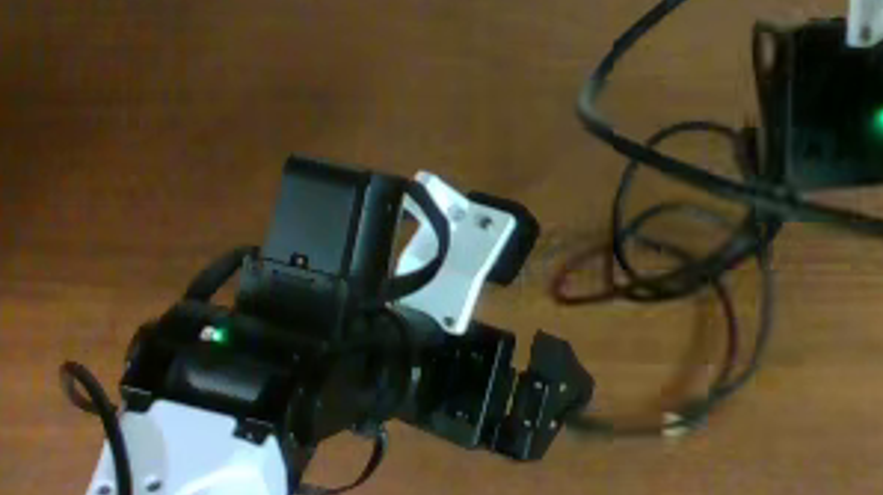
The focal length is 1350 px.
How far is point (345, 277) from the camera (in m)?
0.606
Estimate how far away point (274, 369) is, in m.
0.548
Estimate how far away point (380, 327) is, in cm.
66.5
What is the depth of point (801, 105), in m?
0.522
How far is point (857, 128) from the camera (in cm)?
51.6
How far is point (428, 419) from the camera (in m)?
0.712
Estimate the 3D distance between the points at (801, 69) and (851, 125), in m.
0.029
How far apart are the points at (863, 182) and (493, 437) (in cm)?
26.2
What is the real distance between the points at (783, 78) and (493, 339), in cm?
24.5
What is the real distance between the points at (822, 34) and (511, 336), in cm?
25.8
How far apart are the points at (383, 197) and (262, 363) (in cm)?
11.4
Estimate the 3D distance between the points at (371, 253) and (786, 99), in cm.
22.1
